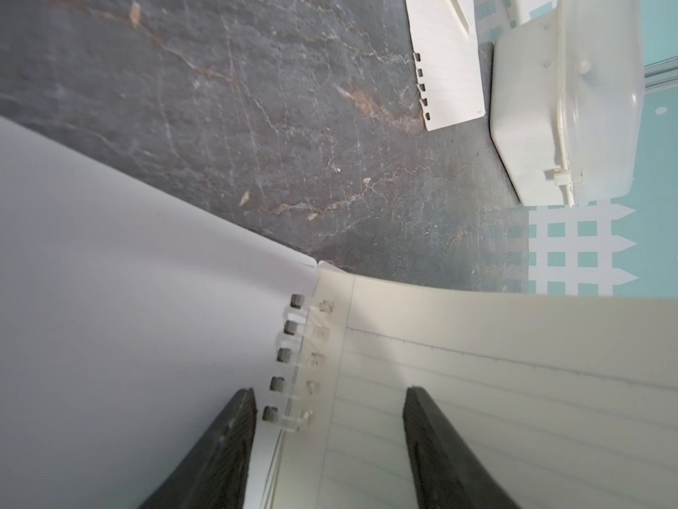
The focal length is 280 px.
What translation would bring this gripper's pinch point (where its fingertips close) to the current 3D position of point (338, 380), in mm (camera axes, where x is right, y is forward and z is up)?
(5, 10, 5)

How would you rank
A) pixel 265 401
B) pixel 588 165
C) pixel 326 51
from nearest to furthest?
pixel 265 401 < pixel 326 51 < pixel 588 165

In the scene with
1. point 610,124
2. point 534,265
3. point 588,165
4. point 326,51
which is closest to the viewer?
point 326,51

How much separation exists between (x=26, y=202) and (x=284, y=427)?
0.325ft

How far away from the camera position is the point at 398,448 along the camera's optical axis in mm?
95

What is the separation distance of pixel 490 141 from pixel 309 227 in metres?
0.336

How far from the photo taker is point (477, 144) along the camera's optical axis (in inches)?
12.55

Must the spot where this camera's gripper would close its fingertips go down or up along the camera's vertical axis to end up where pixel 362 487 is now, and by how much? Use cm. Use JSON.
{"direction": "down", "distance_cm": 2.4}

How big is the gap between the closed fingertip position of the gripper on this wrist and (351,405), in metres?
0.012

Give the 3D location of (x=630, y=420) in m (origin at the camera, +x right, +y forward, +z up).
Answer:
(0.073, 0.077, -0.039)

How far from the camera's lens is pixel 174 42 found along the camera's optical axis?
0.079m

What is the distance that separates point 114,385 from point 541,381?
0.116 meters

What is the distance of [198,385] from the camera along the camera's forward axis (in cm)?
8.5

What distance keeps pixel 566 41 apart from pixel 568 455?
0.398 m

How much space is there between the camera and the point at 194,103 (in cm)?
8.4

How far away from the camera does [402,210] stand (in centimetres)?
18.8

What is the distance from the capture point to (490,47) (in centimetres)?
36.5

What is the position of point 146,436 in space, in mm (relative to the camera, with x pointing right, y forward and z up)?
(-52, 75, -46)

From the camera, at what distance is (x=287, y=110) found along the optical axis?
0.112m

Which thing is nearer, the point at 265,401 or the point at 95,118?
the point at 95,118

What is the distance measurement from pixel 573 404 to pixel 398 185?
13.1 cm

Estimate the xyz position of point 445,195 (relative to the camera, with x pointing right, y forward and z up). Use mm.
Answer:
(90, 246, 47)

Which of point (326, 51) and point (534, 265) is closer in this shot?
point (326, 51)

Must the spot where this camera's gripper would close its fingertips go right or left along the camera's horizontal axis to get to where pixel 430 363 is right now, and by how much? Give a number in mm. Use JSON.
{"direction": "right", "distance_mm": 36}

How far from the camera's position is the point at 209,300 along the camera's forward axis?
0.088 meters

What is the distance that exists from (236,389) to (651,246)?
0.761 meters

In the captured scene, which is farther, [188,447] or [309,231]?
[309,231]
